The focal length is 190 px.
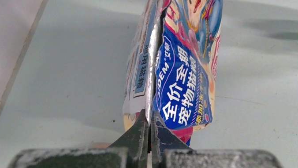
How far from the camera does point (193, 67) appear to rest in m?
0.238

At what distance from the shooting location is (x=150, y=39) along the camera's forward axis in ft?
0.578

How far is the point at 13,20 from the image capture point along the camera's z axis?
1.648 feet

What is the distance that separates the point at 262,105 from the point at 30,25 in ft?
2.115

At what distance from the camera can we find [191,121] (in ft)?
0.766

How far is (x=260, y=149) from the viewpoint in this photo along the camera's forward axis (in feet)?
1.241

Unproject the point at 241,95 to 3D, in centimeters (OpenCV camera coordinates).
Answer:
(20.9, 2.5, 41.9)

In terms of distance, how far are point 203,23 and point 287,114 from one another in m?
0.288

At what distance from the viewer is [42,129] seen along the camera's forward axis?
44.4cm

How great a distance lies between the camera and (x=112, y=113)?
0.437 metres

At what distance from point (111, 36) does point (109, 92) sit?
0.506 ft

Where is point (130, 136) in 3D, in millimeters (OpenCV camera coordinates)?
(-9, 26, 92)

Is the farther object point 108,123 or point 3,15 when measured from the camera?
point 3,15

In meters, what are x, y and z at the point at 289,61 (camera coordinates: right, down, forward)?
(0.328, -0.052, 0.433)

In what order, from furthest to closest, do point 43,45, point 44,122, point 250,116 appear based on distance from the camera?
point 43,45 → point 44,122 → point 250,116

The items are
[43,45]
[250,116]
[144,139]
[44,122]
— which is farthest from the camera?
[43,45]

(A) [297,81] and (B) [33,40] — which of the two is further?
(B) [33,40]

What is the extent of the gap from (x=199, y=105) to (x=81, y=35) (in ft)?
1.310

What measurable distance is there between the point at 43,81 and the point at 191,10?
0.411m

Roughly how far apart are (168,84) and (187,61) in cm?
5.2

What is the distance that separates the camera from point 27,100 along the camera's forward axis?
0.473m

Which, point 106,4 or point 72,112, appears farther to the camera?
point 106,4

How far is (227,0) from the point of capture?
505mm
